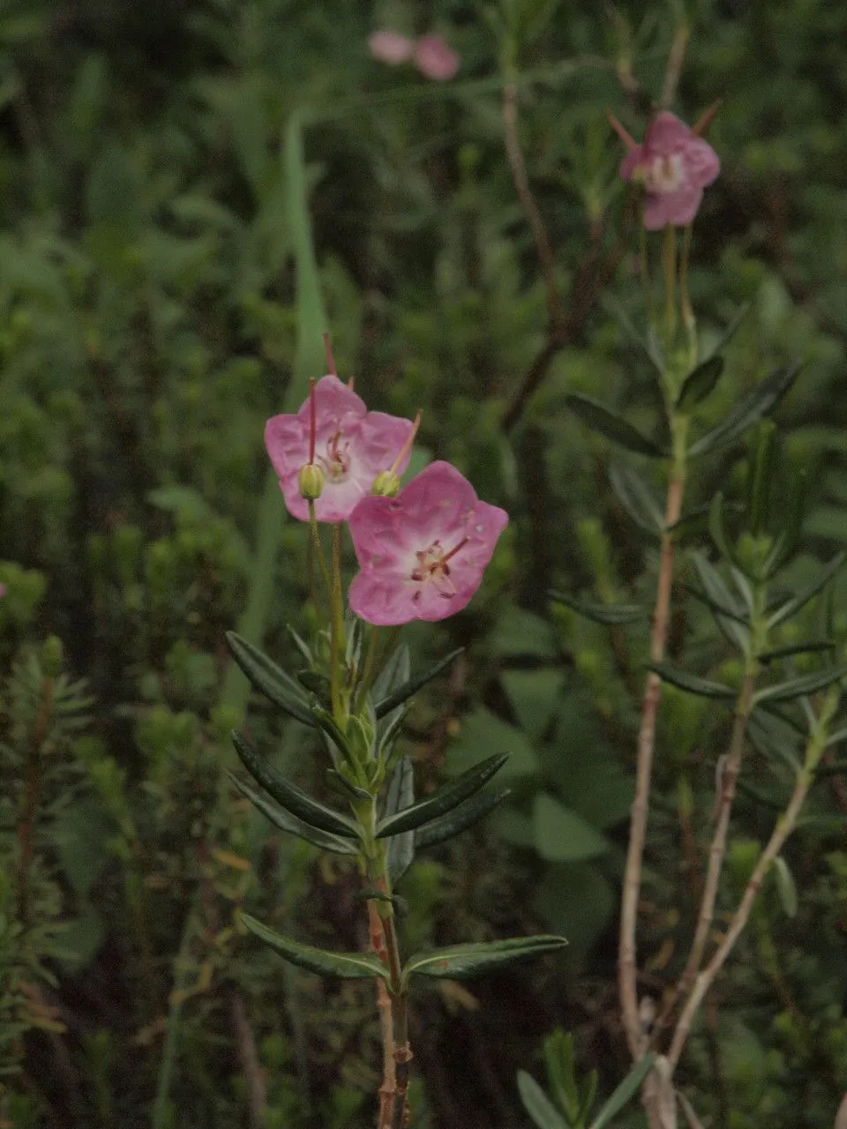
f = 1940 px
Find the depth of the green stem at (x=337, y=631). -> approximately 10.0 inches
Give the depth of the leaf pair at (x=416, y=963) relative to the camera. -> approximately 10.6 inches
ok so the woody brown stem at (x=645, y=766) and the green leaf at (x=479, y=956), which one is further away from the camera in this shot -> the woody brown stem
